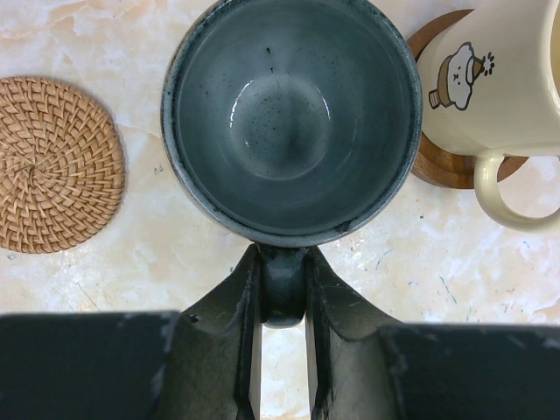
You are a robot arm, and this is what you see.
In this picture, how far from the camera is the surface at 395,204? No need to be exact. The depth is 9 in.
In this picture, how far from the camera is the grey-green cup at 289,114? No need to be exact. The depth is 5 in.
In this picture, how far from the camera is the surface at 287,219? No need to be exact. The depth is 5 in.
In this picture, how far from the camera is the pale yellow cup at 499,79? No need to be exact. The depth is 5 in.
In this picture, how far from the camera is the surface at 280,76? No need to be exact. The depth is 5 in.
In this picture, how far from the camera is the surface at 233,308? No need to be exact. The depth is 3 in.
